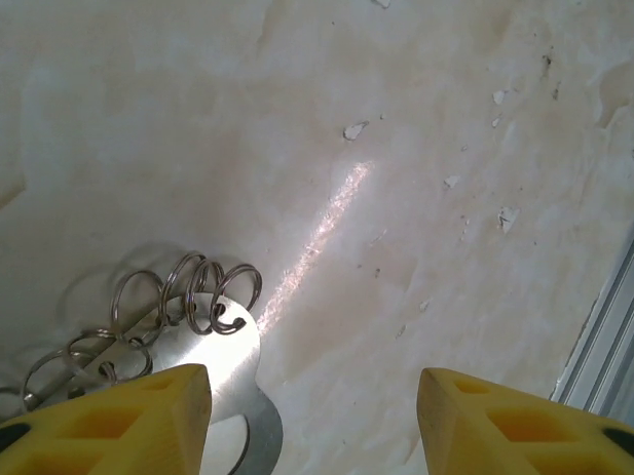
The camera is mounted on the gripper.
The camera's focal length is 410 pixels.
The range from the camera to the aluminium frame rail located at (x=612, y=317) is 25.8 centimetres.
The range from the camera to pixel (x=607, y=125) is 23.1 centimetres.
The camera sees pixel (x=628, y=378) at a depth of 27.6 centimetres.
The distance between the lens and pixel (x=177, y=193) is 12.3 centimetres.
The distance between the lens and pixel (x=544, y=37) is 19.7 centimetres.
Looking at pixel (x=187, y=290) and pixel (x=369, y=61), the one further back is pixel (x=369, y=61).
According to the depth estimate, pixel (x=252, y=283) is 13.8 centimetres from the camera.
